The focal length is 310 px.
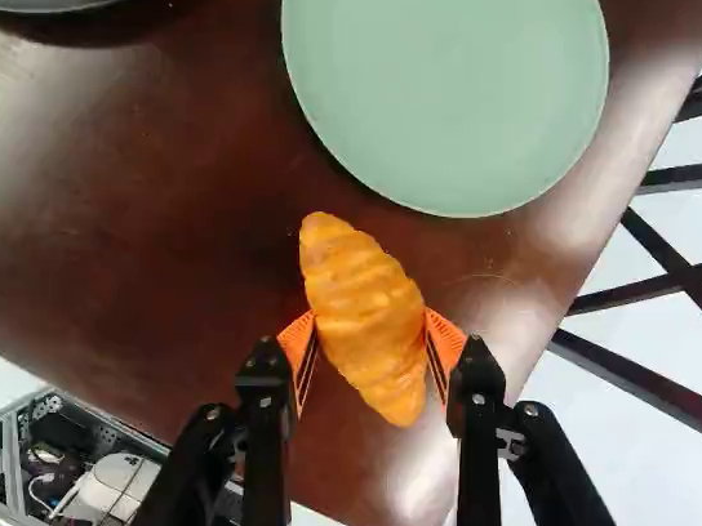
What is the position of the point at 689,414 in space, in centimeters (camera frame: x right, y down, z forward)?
(34.6, 15.6, 28.4)

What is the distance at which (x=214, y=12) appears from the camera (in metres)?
0.215

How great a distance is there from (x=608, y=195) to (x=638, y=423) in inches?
56.61

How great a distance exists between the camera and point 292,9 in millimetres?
204

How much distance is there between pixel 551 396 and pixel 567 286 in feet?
3.618

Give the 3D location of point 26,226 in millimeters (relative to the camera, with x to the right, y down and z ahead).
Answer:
(-211, -24, 209)

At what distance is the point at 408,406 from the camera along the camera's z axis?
184 millimetres

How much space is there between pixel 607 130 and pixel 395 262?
0.786 ft

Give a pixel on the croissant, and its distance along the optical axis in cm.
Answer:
[363, 315], 16.3 cm

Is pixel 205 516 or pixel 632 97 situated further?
pixel 632 97

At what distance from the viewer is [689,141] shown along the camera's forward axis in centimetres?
108.7

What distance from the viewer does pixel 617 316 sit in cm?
109.9

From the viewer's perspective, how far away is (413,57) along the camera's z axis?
0.743 feet

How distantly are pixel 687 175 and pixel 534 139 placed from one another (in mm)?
411

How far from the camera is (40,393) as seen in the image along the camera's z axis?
1.961 ft

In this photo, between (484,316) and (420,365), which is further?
(484,316)

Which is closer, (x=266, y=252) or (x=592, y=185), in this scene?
(x=266, y=252)

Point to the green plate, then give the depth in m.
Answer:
[448, 74], 0.230 m

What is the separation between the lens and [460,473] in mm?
95
